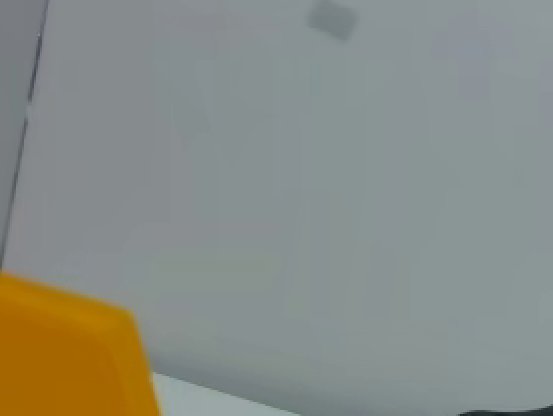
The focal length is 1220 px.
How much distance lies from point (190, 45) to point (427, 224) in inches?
7.85

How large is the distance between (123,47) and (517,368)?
0.342m

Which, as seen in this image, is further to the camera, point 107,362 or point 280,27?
point 280,27

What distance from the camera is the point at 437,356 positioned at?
0.838 meters

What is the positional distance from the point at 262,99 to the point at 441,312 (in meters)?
0.187

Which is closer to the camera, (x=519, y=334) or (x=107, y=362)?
(x=107, y=362)

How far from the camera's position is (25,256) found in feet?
2.850

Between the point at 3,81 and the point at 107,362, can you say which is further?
the point at 3,81

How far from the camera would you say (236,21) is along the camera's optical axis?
834 millimetres

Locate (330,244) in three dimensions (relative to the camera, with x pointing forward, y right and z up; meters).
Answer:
(0.839, 0.037, -0.025)

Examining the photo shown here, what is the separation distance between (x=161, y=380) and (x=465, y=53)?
29.2 centimetres

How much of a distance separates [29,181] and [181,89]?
0.422 ft

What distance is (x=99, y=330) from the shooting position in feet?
1.561

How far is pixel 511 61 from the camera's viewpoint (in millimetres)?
816

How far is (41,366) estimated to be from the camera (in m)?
0.484

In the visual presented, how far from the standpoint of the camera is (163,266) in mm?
856

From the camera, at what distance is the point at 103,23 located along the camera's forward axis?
845mm

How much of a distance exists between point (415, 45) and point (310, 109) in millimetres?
78

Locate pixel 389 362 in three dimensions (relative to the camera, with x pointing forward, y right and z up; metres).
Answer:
(0.842, 0.076, -0.106)

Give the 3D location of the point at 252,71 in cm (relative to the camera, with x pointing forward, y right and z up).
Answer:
(83.6, -1.7, 9.2)

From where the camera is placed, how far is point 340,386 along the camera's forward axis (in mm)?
847
